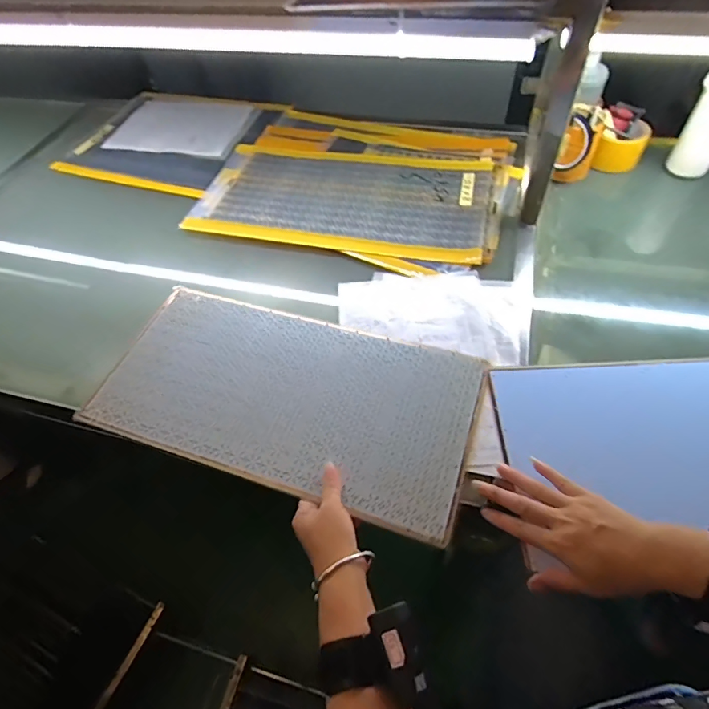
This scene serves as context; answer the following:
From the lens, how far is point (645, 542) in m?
0.395

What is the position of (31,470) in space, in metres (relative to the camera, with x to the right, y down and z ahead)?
(-0.960, 0.345, 1.326)

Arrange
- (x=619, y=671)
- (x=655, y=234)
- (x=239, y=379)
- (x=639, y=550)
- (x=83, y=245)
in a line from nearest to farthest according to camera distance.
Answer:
1. (x=639, y=550)
2. (x=619, y=671)
3. (x=239, y=379)
4. (x=655, y=234)
5. (x=83, y=245)

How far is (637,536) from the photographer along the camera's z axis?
401 mm

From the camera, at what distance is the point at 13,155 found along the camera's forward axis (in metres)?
1.106

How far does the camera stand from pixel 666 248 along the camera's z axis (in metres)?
0.963

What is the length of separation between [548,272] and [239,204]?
56.1 centimetres

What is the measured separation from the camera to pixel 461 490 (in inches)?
19.99

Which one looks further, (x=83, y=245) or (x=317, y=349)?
(x=83, y=245)

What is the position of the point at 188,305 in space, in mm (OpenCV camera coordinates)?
(-263, -78, 705)

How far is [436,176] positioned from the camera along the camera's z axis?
2.811 feet

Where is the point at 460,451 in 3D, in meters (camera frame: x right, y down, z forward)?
(0.127, 0.117, 0.534)

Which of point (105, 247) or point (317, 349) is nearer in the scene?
point (317, 349)

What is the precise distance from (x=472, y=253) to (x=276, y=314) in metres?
0.331

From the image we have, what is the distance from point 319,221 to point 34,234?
3.002ft

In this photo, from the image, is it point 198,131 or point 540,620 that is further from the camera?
point 198,131

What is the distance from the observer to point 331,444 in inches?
21.49

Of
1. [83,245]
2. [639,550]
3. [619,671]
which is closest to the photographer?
[639,550]

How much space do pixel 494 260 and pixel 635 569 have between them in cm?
47.8

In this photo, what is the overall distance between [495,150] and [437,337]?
19.04 inches

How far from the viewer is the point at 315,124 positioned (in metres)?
0.992

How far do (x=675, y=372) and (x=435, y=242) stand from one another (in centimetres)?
39.3

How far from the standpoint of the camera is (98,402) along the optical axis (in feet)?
1.998
